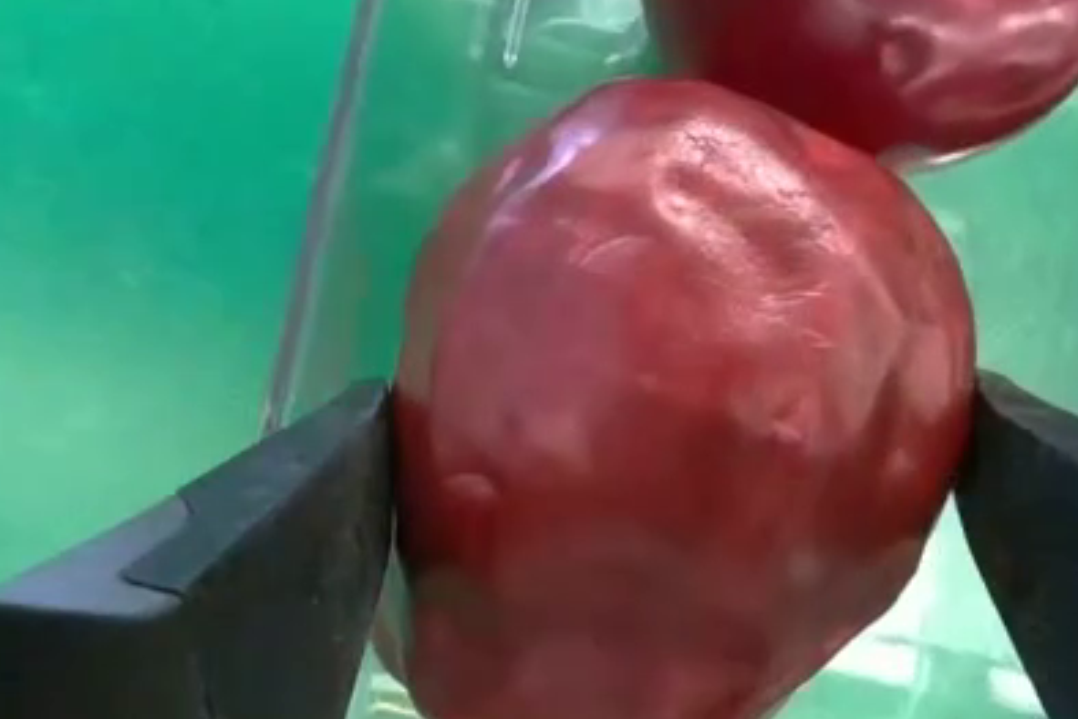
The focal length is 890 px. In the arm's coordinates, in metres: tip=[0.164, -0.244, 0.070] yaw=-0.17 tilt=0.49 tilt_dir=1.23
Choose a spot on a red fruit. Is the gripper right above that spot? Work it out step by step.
Red fruit: at (685, 373)
Going straight down, the gripper lands at: (696, 414)
Offset right in the image ~ -0.006 m
Offset up in the image ~ 0.005 m
Image right, in the arm's axes = (cos(yaw), sin(yaw)) = (cos(-0.17), sin(-0.17)) = (0.986, -0.169)
Image up, in the arm's axes = (-sin(yaw), cos(yaw)) = (0.169, 0.986)
Move = offset right * image right + offset up * image up = -0.006 * (0.986, -0.169) + 0.005 * (0.169, 0.986) = (-0.005, 0.006) m
Target = tip + move = (0.164, -0.244) + (-0.005, 0.006) = (0.159, -0.238) m
Distance to move = sqrt((-0.005)**2 + 0.006**2) = 0.008 m
Lined up (within 0.02 m)? 0.008 < 0.02, so yes
